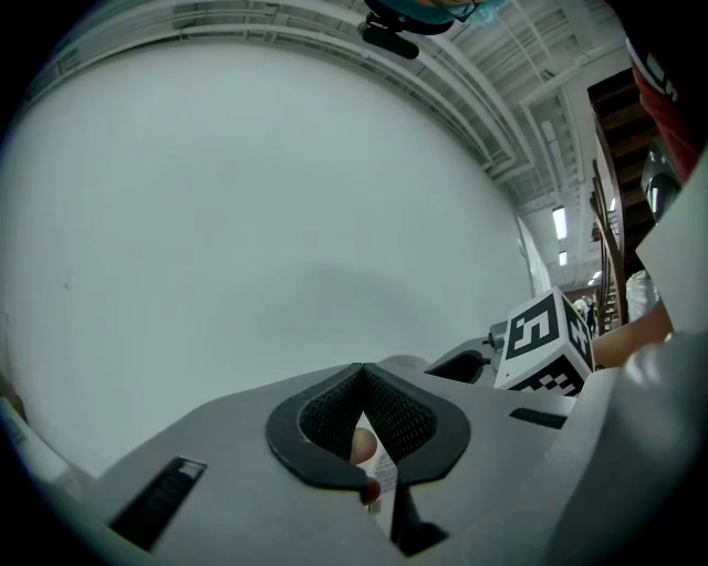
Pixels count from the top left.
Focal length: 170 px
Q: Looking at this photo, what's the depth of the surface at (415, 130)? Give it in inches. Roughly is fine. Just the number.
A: 26
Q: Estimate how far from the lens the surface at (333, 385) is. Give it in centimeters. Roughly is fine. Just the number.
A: 8
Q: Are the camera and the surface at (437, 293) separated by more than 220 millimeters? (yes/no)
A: Yes
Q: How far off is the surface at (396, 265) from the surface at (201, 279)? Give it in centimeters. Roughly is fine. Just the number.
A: 39
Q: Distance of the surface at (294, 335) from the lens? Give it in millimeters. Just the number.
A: 263
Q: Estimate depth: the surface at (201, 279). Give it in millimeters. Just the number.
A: 212
